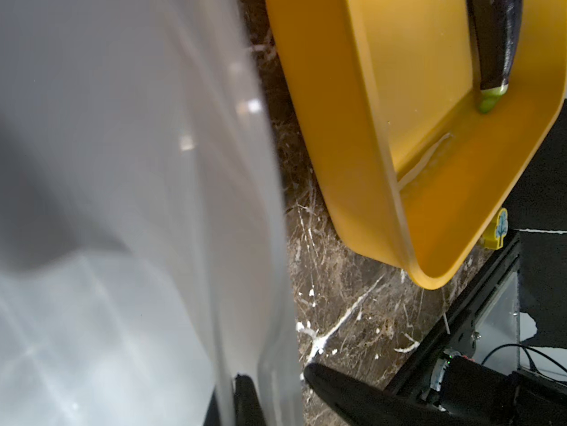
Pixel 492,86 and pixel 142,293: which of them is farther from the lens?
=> pixel 492,86
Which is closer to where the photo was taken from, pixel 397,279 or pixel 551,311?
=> pixel 397,279
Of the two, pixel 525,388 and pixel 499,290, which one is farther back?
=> pixel 499,290
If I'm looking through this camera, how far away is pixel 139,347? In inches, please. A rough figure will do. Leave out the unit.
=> 6
